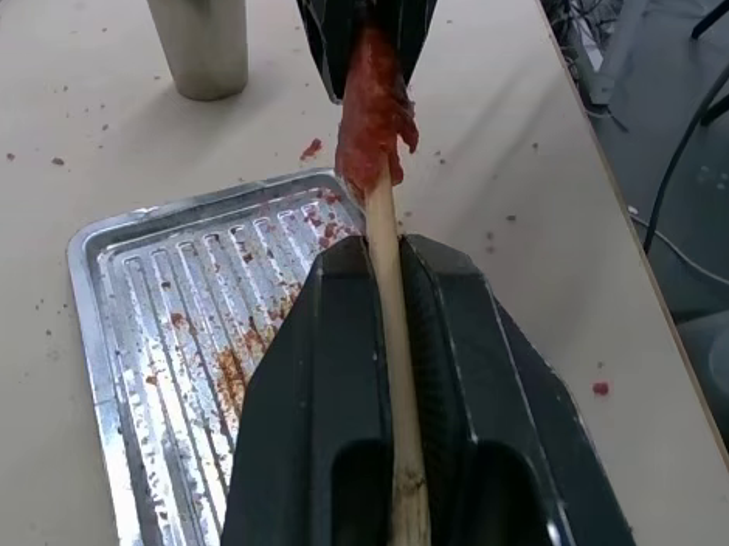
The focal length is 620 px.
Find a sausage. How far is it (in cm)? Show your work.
Location: (371, 117)
Opposite edges: (345, 91), (408, 99)
Apparent size = √((408 − 345)² + (99 − 91)²) = 64 px
True size ≈ 1.3 cm
Depth = focal length × true size / apparent size = 620 × 1.3 / 64 = 12.6 cm
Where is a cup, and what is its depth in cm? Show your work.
Location: (199, 8)
Opposite edges: (152, 14), (245, 11)
Apparent size = √((245 − 152)² + (14 − 11)²) = 93 px
True size ≈ 5.0 cm
Depth = focal length × true size / apparent size = 620 × 5.0 / 93 = 33.3 cm
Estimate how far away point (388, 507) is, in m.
0.06
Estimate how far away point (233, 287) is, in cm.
26.5
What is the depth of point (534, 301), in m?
0.26
